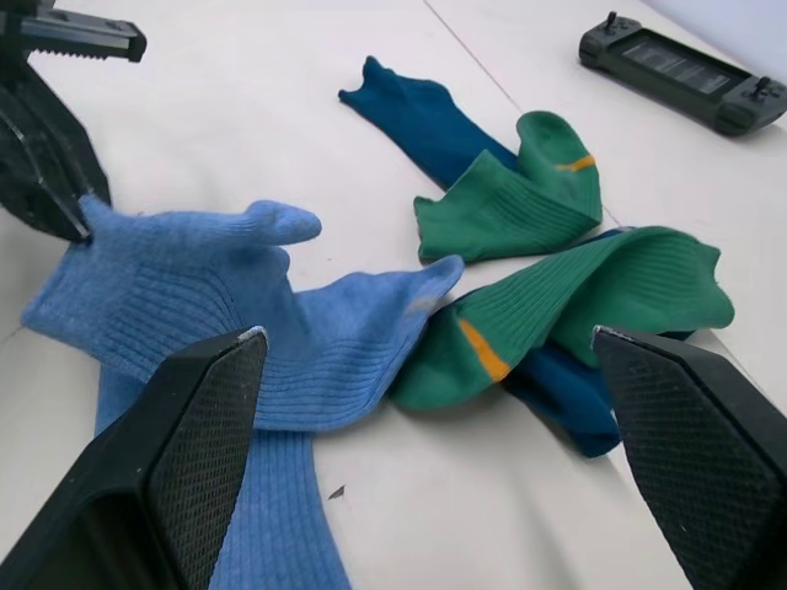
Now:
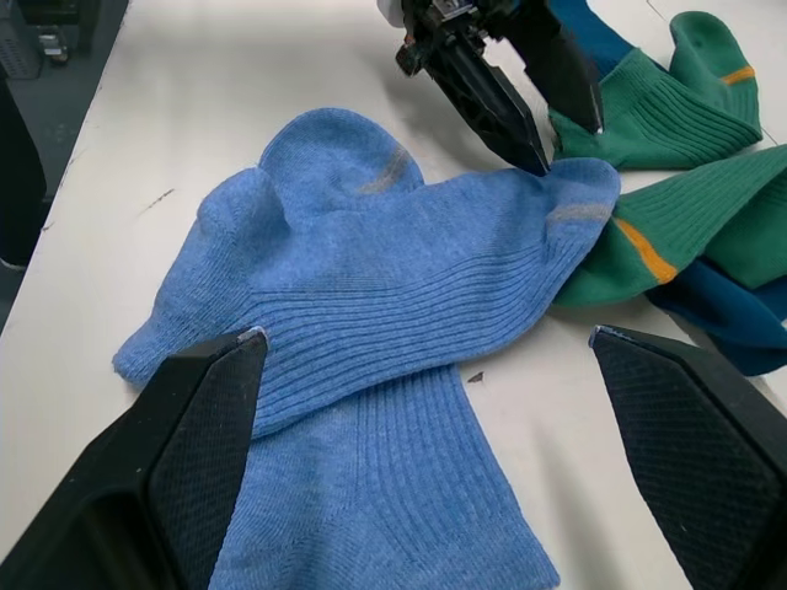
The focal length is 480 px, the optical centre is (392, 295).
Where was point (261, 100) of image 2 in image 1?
hidden
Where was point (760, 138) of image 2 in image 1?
[599, 222]
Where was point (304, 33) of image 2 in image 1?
[179, 144]
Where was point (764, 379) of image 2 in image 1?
[608, 456]
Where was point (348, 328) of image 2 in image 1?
hidden
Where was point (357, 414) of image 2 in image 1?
hidden
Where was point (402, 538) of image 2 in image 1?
out of view
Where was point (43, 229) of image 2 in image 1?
out of view
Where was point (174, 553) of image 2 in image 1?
on the gripper
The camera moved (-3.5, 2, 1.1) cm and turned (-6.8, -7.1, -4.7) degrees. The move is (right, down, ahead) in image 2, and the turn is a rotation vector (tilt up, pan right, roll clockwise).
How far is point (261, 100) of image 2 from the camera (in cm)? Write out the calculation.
Same point in image 1: hidden, so can't triangulate
Estimated depth: about 25.4 cm
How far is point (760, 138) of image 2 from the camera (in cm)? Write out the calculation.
Same point in image 1: (599, 222)
Lens distortion: too large to triangulate
Estimated depth: about 25.5 cm
